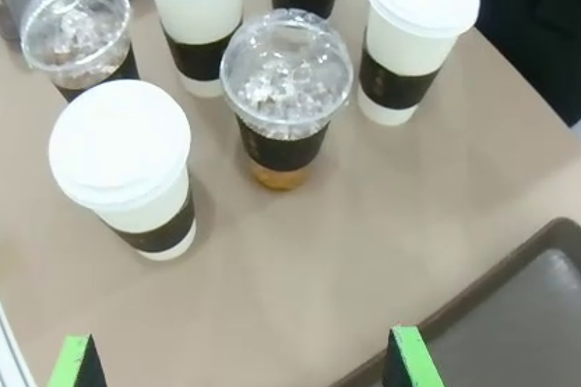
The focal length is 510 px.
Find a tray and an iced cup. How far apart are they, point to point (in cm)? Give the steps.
Tray: pixel (531, 338), depth ≈ 41.2 cm
Iced cup: pixel (287, 70), depth ≈ 31.7 cm
Difference across the image ≈ 30.4 cm
Depth difference = 41.2 − 31.7 = 9.5 cm
Total distance = √(difference across the image² + depth difference²) = √(30.4² + 9.5²) = 31.8 cm
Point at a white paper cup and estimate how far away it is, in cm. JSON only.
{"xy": [122, 139], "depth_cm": 28.9}
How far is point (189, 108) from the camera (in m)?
0.496
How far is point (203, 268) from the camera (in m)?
0.428
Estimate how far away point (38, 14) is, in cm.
32.6
